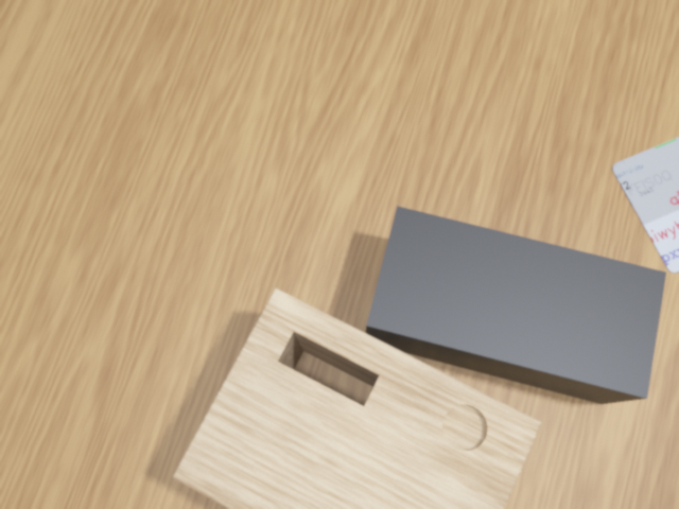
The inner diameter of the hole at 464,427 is 0.6in.
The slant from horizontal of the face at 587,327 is 0 degrees.
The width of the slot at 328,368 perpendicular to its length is 0.5in.
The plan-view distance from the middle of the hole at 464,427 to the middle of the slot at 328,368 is 1.9in.
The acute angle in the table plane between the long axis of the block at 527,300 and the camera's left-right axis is 15 degrees.
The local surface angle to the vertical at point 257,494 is 90 degrees.
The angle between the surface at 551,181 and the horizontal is 0 degrees.
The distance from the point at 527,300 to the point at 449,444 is 2.4in.
